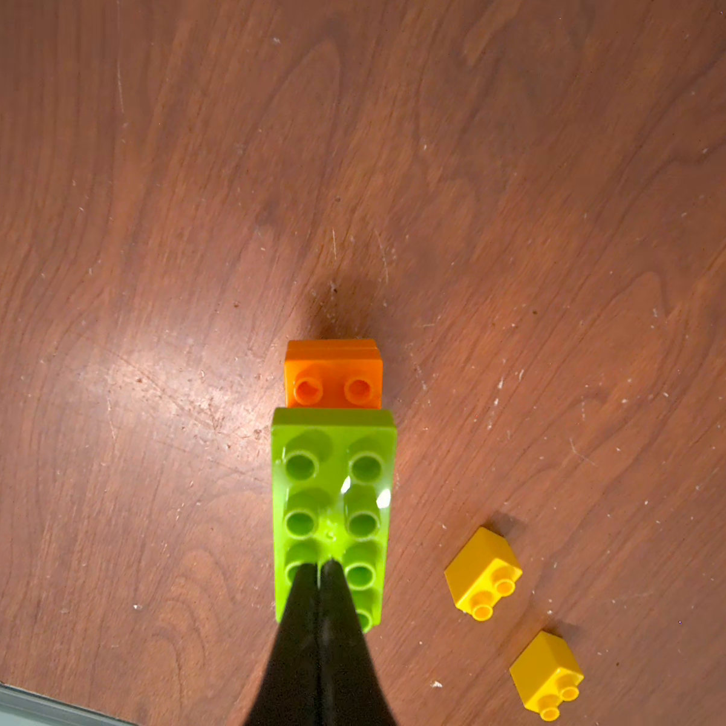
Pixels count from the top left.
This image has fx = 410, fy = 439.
To stack the long green brick seen at [333, 447] on top of the tiny yellow lego brick seen at [482, 576], which way across the picture must the long green brick seen at [333, 447] be moved, left or right? Answer: right
If a card slides sideways across the lens and the tiny yellow lego brick seen at [482, 576] is still visible after the long green brick seen at [333, 447] is hidden, which side did the card come from, left or right? Answer: left
Flicking between left and right images of a stereo camera here, which would appear to jump less: the long green brick seen at [333, 447] or the tiny yellow lego brick seen at [482, 576]? Answer: the tiny yellow lego brick
Lowering the maximum range of a depth filter until one of the tiny yellow lego brick seen at [482, 576] or the long green brick seen at [333, 447] is dropped, which goes first? Answer: the tiny yellow lego brick
